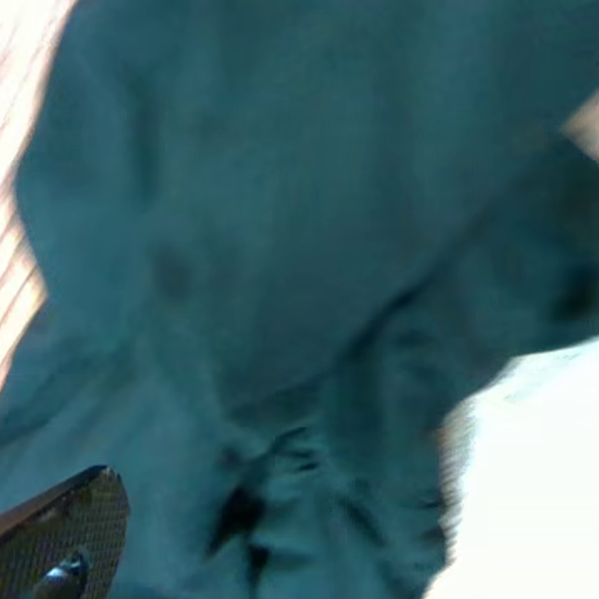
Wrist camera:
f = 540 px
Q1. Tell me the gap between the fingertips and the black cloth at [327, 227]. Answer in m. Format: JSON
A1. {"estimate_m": 0.113}

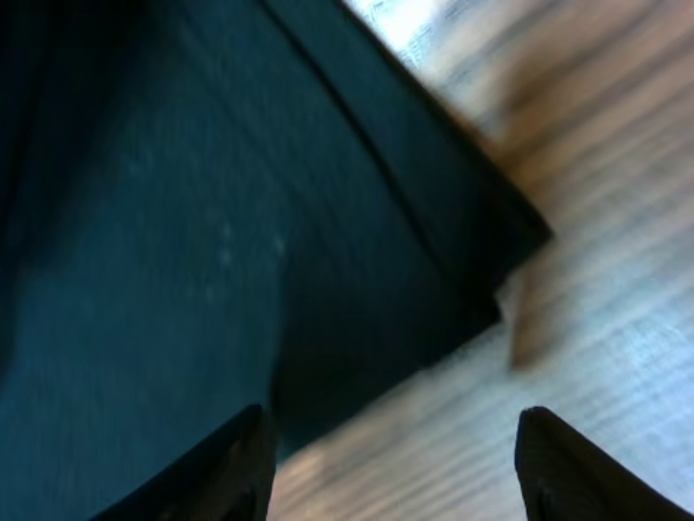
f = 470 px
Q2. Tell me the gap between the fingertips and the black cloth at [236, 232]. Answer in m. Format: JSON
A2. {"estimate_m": 0.055}

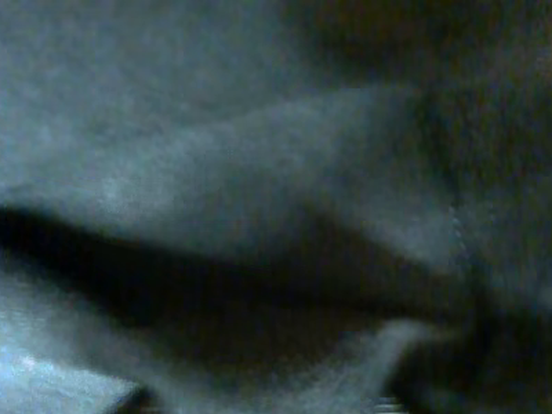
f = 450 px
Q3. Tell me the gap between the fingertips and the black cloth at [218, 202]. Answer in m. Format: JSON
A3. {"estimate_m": 0.046}

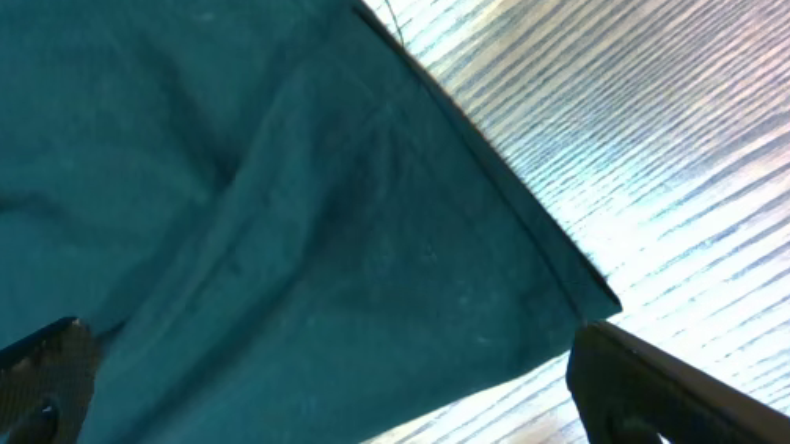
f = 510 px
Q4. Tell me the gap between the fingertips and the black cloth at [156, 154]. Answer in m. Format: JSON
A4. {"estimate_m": 0.158}

